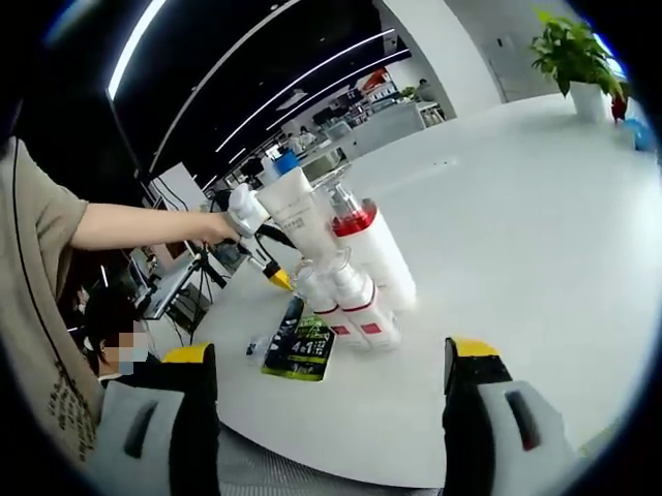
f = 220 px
relative depth the spot at pixel (372, 110) wrt the spot at pixel (339, 421) ... 355 cm
relative depth the spot at pixel (280, 69) wrt the spot at pixel (349, 292) ... 264 cm
relative depth the spot at pixel (411, 230) wrt the spot at pixel (326, 343) ... 9 cm
the spot at pixel (372, 242) distance from viewpoint ... 18 cm
the spot at pixel (326, 343) to the spot at pixel (372, 242) straight line ... 14 cm
